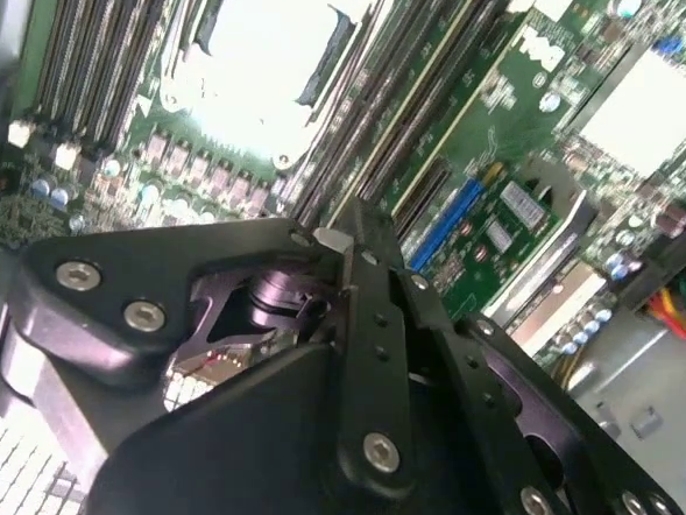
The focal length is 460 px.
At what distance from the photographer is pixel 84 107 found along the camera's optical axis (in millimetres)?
200

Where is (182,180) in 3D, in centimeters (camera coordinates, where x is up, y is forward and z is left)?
(3.8, 22.2, 7.8)

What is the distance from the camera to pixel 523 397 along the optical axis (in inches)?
4.24

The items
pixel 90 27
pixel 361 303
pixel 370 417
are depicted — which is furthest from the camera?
pixel 90 27

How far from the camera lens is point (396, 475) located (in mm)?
62

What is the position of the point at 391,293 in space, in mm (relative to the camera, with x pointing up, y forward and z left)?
(-10, 128, -13)

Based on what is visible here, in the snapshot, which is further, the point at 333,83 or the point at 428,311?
the point at 333,83

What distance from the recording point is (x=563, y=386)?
0.910 ft

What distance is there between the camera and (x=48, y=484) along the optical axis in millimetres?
166

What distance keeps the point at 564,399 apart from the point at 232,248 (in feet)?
0.273

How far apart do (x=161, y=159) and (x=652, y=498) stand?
214mm

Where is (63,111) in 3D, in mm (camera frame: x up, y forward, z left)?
(65, 201, 125)

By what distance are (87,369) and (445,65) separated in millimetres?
182

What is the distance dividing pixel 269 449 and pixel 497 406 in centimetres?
4.5

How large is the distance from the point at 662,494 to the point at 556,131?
6.61 inches

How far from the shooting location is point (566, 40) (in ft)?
0.642

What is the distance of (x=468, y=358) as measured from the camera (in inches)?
3.84

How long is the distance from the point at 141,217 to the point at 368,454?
20.6 cm

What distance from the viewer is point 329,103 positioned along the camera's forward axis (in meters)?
0.204

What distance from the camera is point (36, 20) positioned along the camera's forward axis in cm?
18.6

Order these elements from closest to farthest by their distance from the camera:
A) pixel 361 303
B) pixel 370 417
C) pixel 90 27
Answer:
pixel 370 417
pixel 361 303
pixel 90 27

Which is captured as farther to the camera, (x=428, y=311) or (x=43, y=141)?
(x=43, y=141)
